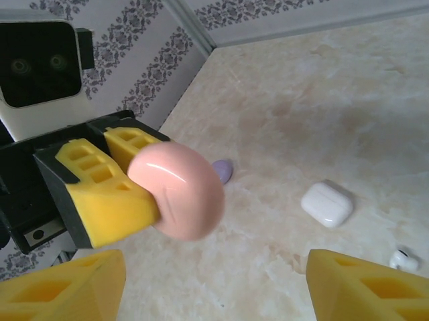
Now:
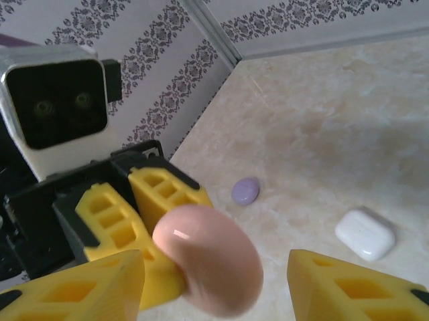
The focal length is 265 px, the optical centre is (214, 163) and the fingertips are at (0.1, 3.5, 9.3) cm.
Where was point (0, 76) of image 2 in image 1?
out of view
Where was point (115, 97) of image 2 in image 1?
[89, 65]
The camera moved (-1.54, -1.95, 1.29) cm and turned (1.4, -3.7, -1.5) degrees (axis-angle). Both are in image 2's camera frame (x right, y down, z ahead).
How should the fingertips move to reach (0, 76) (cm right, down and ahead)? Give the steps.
Match in image 1: out of view, so can't triangulate
Estimated depth ≈ 10.4 cm
Right of the camera = (x − centre x) × depth / focal length = (0 − 214) × 10.4 / 265 = -8.4 cm
Down from the camera = (y − centre y) × depth / focal length = (76 − 163) × 10.4 / 265 = -3.4 cm
From the fingertips = (right, down, depth) − fingertips = (-8.4, -3.4, 10.4) − (0.1, 3.5, 9.3) = (-8.5, -6.9, 1.1) cm
Would closing now pinch that exact spot? no
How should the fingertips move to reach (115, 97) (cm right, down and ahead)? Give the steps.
Match in image 1: (89, 65)
Lens distortion: small
With the camera's turn undone = (89, 65) rotated by (-1.4, 3.7, 1.5) degrees = (113, 72)
Disparity in y = 72 − 97 = -25 px
Pixels from centre = 72 − 163 = -91 px
Depth = (focal length × move down − pixels from centre × move ahead) / disparity = (265 × (-1.95) − (-91) × 1.29) / (-25) = (-516.75 − (-117.39)) / (-25) = -399.36 / (-25) = 16.0 cm
Right of the camera = (x − centre x) × depth / focal length = (115 − 214) × 16.0 / 265 = -6.0 cm
Down from the camera = (y − centre y) × depth / focal length = (97 − 163) × 16.0 / 265 = -4.0 cm
From the fingertips = (right, down, depth) − fingertips = (-6.0, -4.0, 16.0) − (0.1, 3.5, 9.3) = (-6.1, -7.5, 6.7) cm
Would closing now pinch that exact spot? no
